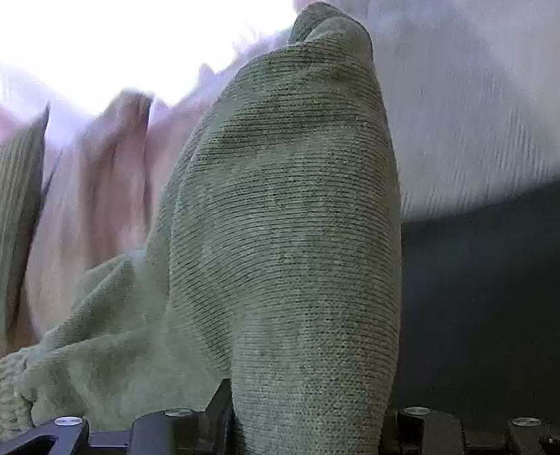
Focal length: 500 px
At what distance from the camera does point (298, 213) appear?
10.6 cm

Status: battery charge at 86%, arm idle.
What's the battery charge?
The battery charge is 86%.

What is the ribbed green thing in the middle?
A piece of knit fabric

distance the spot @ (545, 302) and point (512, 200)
9.4 cm

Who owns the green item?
Can't tell from the photo

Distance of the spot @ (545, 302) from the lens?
27.2 cm

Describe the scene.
A bunched piece of green knit cloth rises up close to the camera, with black gripper parts along the bottom edge. Behind it are blurry pinkish and grey areas, a dark area on the right and a bright patch at the top left.

